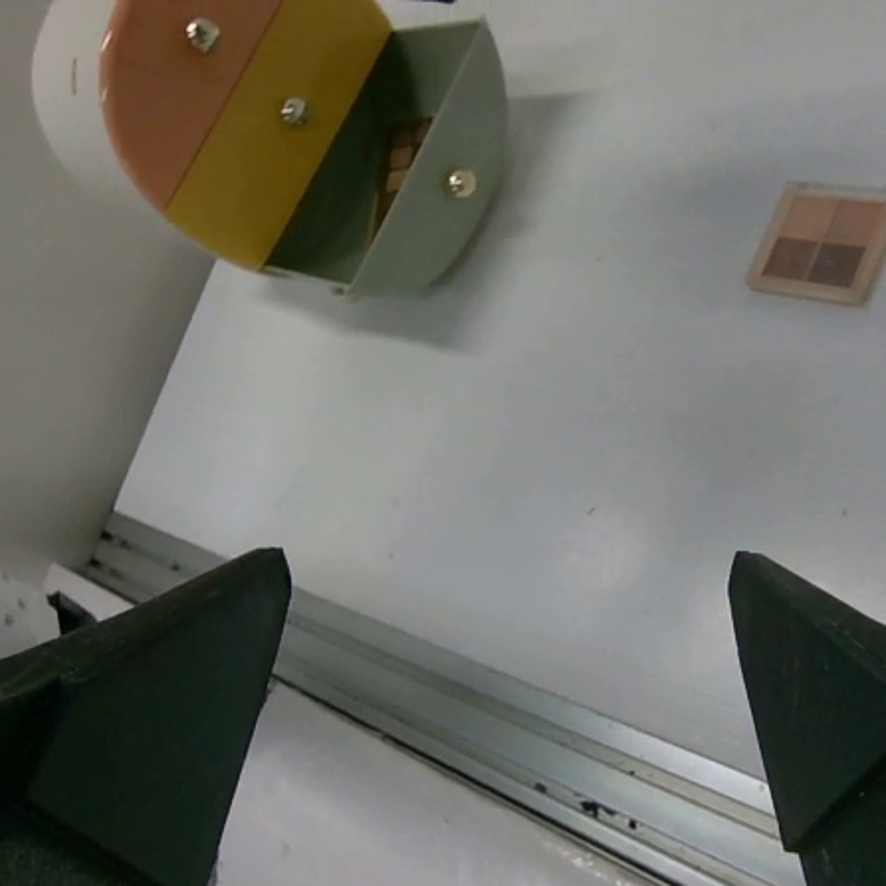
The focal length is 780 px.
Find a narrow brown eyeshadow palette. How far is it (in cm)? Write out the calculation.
Pixel: (827, 238)
Endpoints: (805, 296), (847, 188)
Apparent size = sqrt((847 - 805)**2 + (296 - 188)**2) = 116 px
Actual size ~ 6.8 cm
Depth = focal length * actual size / apparent size = 780 * 6.8 / 116 = 45.7 cm
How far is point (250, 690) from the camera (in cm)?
13.2
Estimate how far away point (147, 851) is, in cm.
9.8
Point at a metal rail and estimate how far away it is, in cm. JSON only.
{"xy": [668, 811], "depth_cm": 39.5}
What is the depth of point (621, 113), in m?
0.564
